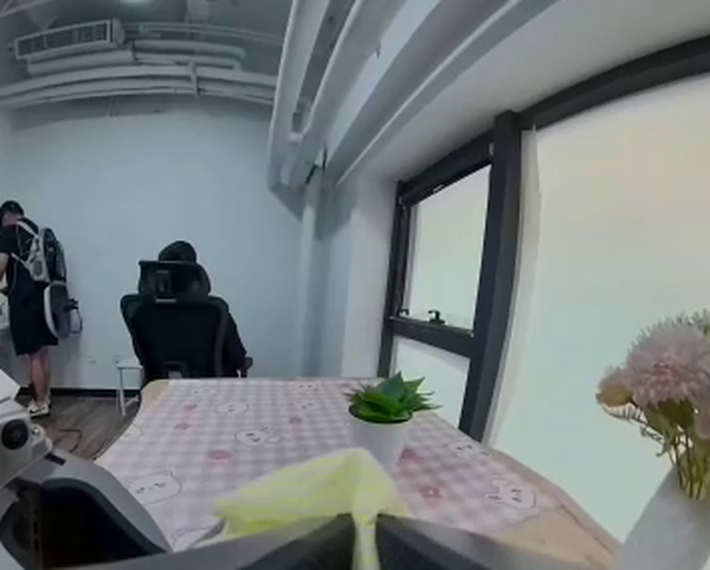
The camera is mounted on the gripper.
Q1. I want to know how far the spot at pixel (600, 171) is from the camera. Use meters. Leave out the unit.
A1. 0.772

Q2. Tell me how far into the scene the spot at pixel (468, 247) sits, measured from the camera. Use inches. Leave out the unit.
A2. 53.6

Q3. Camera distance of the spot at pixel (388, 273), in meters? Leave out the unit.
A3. 1.981

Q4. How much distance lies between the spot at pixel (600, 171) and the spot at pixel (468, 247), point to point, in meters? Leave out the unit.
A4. 0.656

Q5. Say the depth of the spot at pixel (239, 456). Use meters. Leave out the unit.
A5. 0.446

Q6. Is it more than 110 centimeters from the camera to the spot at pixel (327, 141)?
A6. yes

